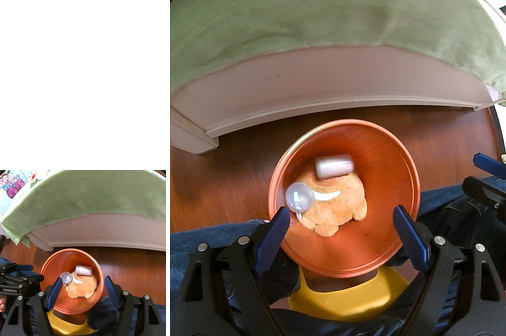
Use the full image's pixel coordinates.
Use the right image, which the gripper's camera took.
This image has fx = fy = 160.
What's the physical length of the blurred white cylinder at (334, 166)? Report lengths in centimeters. Round it.
Answer:
Approximately 9 cm.
How far should the jaws open to grab the blurred white cylinder at (334, 166)? Report lengths in centimeters. Round it.
Answer:
Probably around 5 cm.
